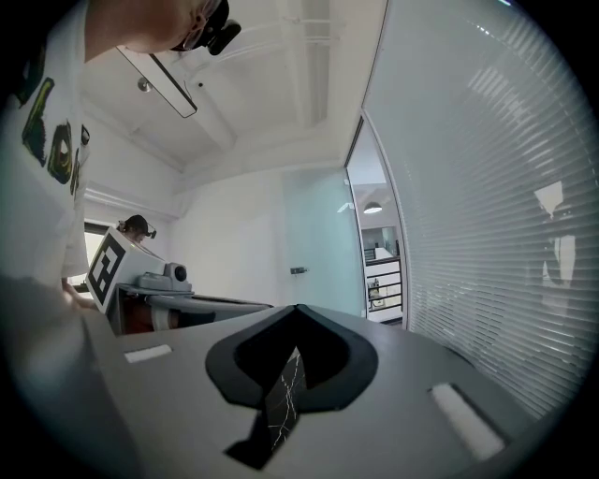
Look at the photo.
Along the camera's viewing axis, pixel x=213, y=262 is 1.88 m out.
The Euclidean distance from pixel x=232, y=142 to pixel x=322, y=150 measures 1.67 m.
The z-distance from the camera to pixel x=339, y=290 is 1.67 m.
Between pixel x=341, y=153 and pixel x=226, y=157, the greater distance from the camera belongs to pixel x=226, y=157.
